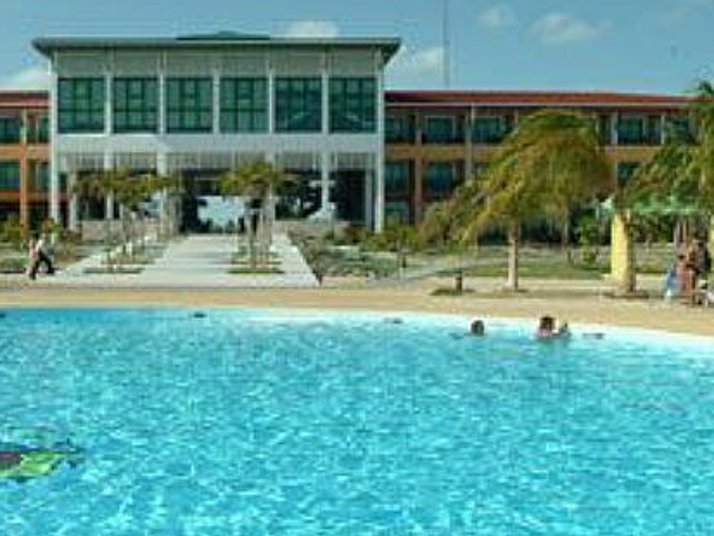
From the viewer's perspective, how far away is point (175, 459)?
39.4 ft

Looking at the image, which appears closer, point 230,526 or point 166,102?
point 230,526

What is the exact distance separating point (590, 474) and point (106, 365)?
983 centimetres

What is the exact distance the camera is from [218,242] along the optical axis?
5561 centimetres

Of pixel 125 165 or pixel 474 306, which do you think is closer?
pixel 474 306

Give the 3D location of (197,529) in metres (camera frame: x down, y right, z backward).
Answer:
(2.30, -1.40, -9.48)

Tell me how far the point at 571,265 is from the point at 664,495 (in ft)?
98.6

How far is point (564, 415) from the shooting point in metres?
14.5

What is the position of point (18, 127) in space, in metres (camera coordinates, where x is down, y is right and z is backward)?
(-9.50, -22.85, -71.58)

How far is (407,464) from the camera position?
11.9 metres

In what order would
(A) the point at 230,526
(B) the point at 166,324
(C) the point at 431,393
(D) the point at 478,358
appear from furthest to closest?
(B) the point at 166,324
(D) the point at 478,358
(C) the point at 431,393
(A) the point at 230,526

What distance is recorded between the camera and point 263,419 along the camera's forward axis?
1417 cm

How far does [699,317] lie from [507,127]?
4971 cm

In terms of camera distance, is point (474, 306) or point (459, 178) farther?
point (459, 178)

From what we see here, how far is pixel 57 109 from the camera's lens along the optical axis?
64338 millimetres

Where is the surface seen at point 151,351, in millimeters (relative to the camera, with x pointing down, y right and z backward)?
(1587, -3896, -20298)

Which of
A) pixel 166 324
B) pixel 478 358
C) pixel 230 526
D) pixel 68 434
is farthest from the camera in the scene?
pixel 166 324

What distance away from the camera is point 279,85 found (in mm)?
65125

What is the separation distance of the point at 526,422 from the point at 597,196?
16.8 metres

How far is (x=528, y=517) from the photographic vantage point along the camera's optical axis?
996cm

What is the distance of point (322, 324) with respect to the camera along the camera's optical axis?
24166mm

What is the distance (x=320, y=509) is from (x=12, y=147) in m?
65.9

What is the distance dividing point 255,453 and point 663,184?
2078 cm
